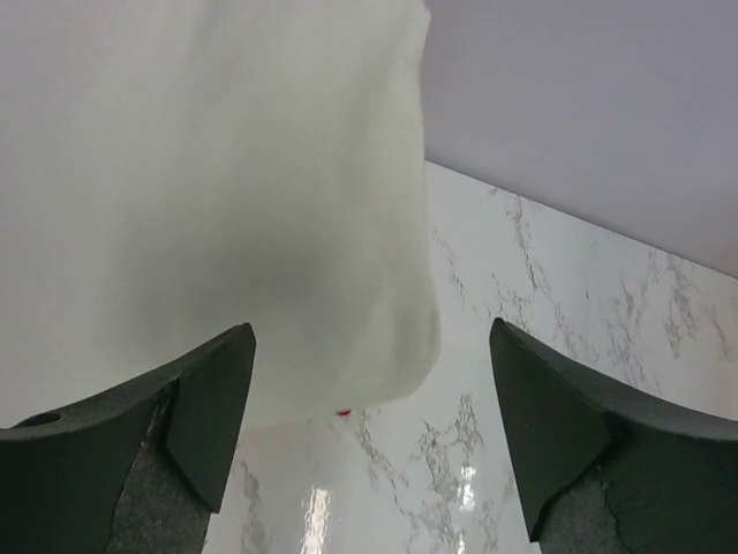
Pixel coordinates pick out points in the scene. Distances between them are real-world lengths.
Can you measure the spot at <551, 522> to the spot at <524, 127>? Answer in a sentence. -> I get 35.6 cm.
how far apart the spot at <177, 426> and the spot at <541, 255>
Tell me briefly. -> roughly 45.8 cm
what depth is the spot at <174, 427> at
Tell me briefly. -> Somewhere near 9.1 cm.
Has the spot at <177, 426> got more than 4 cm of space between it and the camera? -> yes
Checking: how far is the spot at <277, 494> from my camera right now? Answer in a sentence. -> It's 33.2 cm away.
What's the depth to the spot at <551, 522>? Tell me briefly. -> 9.9 cm from the camera.
